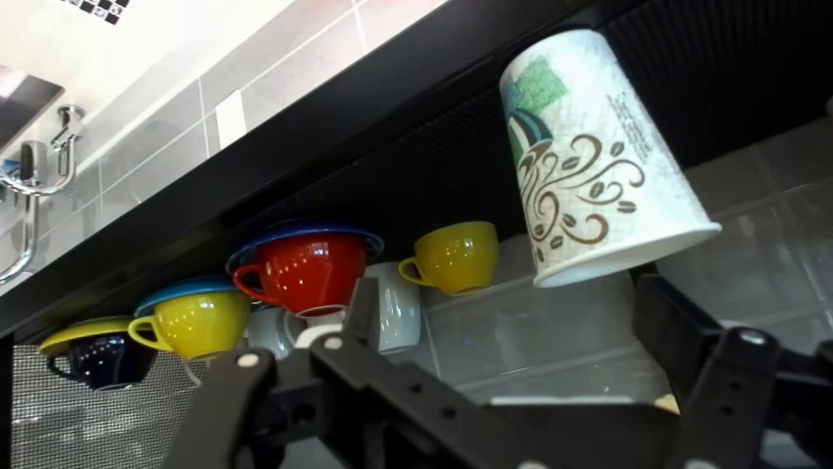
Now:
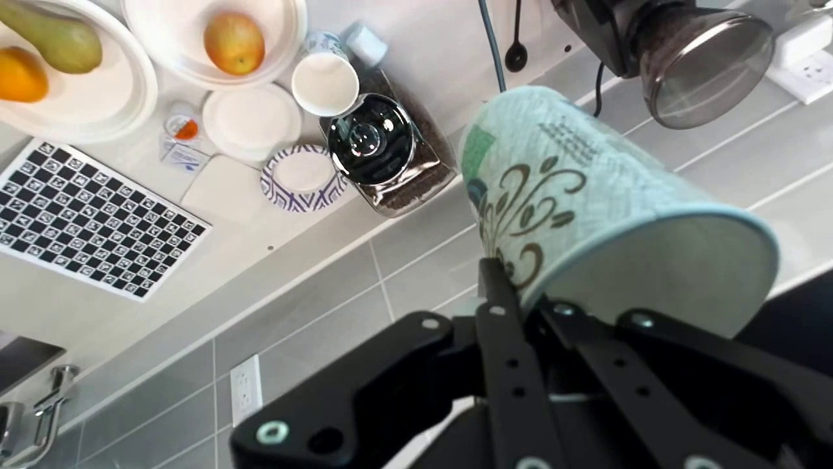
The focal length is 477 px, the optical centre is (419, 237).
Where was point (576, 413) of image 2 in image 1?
on the gripper
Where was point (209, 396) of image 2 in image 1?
[200, 131]
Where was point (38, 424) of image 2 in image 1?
[58, 159]
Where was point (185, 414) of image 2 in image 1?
[182, 148]
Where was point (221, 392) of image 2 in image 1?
[209, 124]
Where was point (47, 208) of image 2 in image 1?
out of view
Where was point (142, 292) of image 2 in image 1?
[113, 19]
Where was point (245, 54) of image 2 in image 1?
out of view
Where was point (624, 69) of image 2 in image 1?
out of view
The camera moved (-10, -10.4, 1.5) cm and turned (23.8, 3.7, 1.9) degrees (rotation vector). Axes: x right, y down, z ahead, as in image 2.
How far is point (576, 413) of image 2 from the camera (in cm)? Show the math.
In image 1: it moves with the camera, so can't triangulate
Depth ≈ 9.2 cm
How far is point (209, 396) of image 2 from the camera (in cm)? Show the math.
In image 1: (200, 131)
Lens distortion: small
Corrected for the turn = (200, 131) rotated by (-23.8, -3.7, -1.9) degrees = (161, 340)
Parallax in y = 340 - 396 = -56 px
Pixels from centre = 340 - 237 = 103 px
Depth = (focal length · move down - pixels from centre · move ahead) / parallax = (477 · (-10.4) - 103 · 1.5) / (-56) = (-4960.8 - 154.5) / (-56) = -5115.3 / (-56) = 91.3 cm
